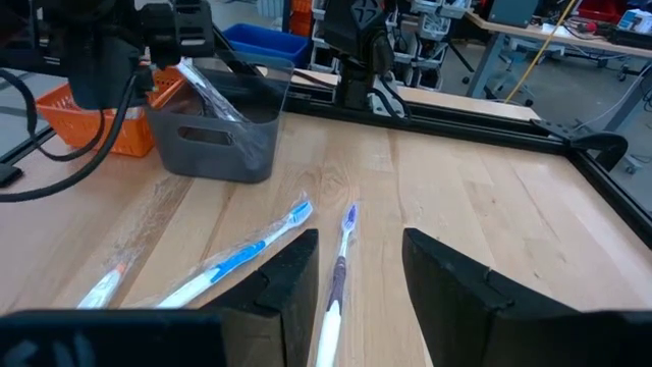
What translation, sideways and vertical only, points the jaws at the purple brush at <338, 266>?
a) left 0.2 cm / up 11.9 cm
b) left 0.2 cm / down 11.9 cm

b)

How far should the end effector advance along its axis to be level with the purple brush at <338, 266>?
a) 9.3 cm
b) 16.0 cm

b)

